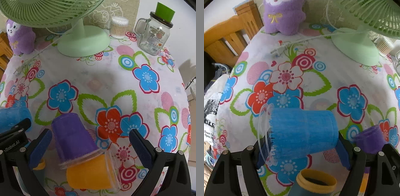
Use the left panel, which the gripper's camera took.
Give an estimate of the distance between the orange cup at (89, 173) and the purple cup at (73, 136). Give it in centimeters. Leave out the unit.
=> 6.4
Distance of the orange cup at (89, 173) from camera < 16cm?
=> yes
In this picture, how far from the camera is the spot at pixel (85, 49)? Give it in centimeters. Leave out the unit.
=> 23.5
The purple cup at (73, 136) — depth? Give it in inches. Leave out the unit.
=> 4.7
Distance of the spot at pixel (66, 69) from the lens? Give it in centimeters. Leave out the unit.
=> 22.6
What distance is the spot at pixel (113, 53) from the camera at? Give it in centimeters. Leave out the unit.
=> 24.7
